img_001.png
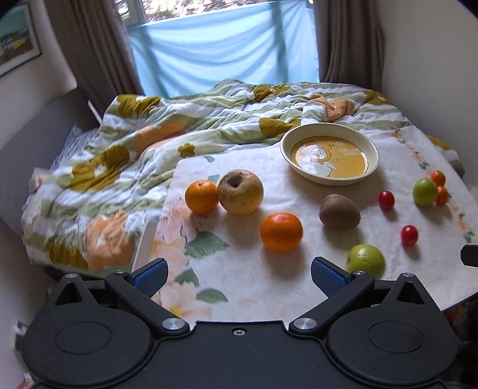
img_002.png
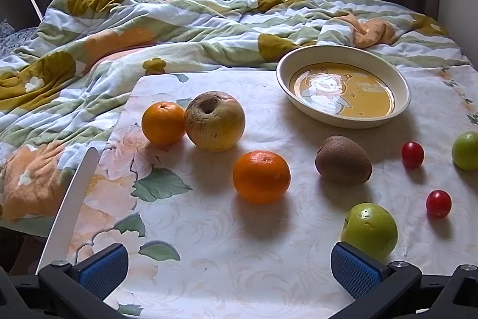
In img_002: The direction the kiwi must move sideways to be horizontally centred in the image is left.
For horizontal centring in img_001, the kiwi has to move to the left.
